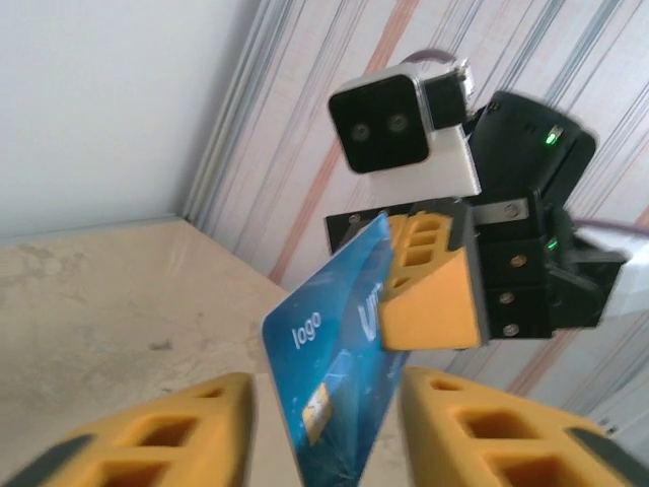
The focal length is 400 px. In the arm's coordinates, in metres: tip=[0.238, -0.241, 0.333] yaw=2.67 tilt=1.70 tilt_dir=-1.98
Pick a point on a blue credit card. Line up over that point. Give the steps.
Blue credit card: pixel (334, 376)
Spot straight below the gripper: (323, 385)
Gap right in the picture: about 0.003 m
Gap up in the picture: about 0.004 m
Picture right, in the arm's axes = (cos(yaw), sin(yaw)) = (cos(2.67), sin(2.67)) = (-0.891, 0.454)
Picture up, in the arm's axes = (-sin(yaw), cos(yaw)) = (-0.454, -0.891)
Move = gap right * picture right + gap up * picture up = 0.003 * (-0.891, 0.454) + 0.004 * (-0.454, -0.891) = (-0.004, -0.002) m
New position = tip + move = (0.238, -0.241) + (-0.004, -0.002) = (0.234, -0.243) m
Length of the move = sqrt((-0.004)^2 + (-0.002)^2) = 0.004 m
Lined up already (within 0.02 m)? 0.004 < 0.02, so yes
